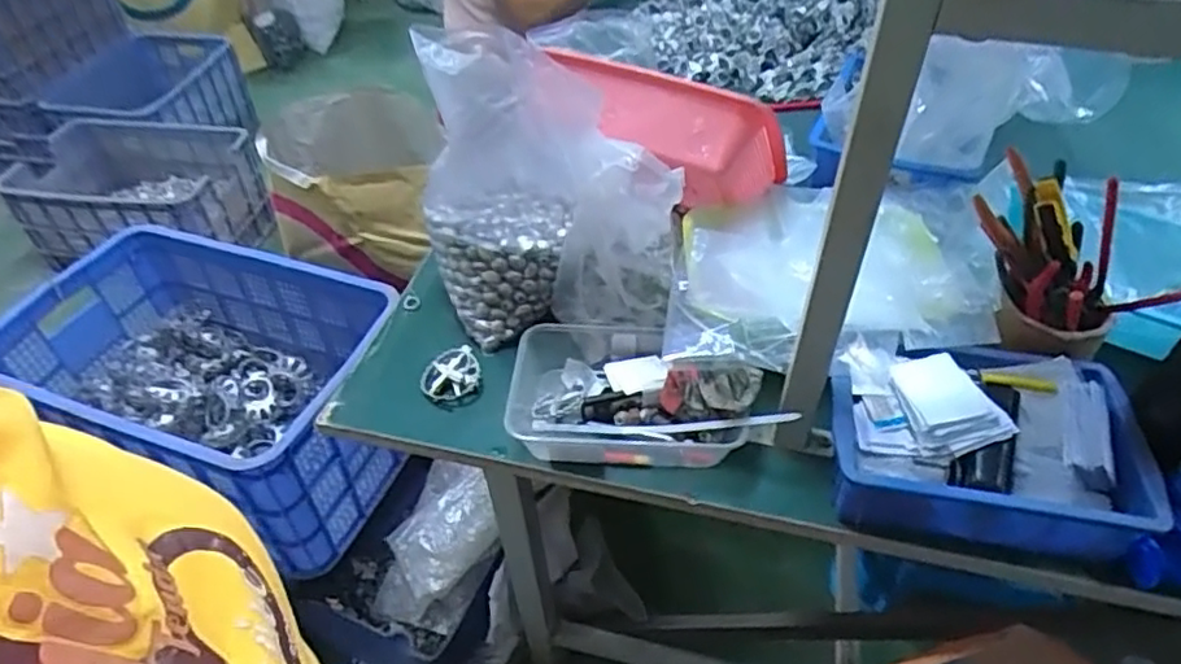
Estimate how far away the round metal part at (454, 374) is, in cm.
77.4
